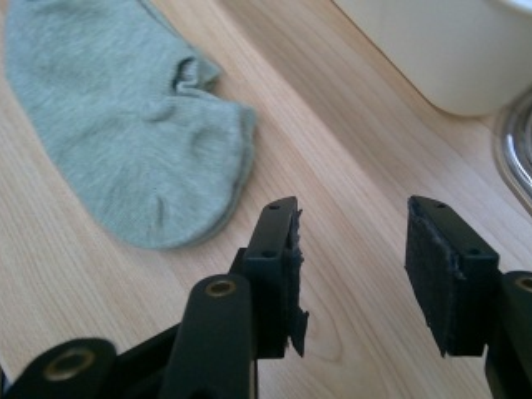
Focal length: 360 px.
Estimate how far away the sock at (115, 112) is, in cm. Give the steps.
Real size ≈ 8.6 cm
Edges: (54, 161), (195, 50)
Size in the image = √((195 - 54)² + (161 - 50)²) = 179 px
Depth = focal length × real size / size in the image = 360 × 8.6 / 179 = 17.3 cm
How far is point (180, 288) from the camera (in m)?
0.157
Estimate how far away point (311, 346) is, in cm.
15.0
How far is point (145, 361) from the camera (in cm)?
6.2
